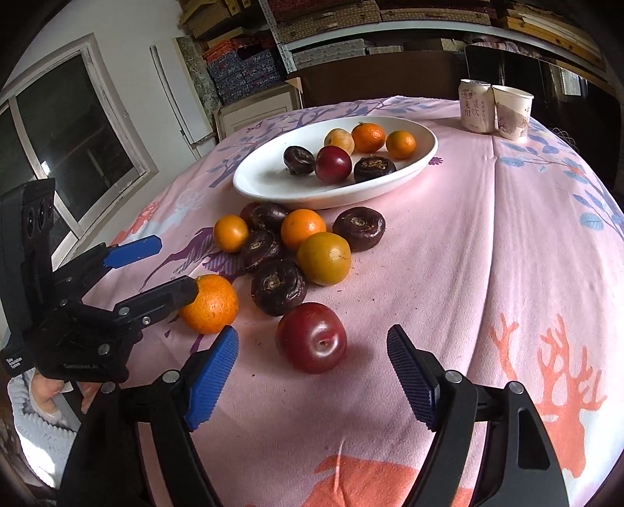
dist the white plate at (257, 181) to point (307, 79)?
Looks like 112.3 centimeters.
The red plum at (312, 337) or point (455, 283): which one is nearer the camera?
Closer: the red plum at (312, 337)
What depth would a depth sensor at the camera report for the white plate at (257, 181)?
About 29.8 centimeters from the camera.
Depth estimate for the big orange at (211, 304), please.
It's 15.0 centimeters away.
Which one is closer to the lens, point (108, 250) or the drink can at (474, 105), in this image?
point (108, 250)
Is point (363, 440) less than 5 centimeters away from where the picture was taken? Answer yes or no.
no
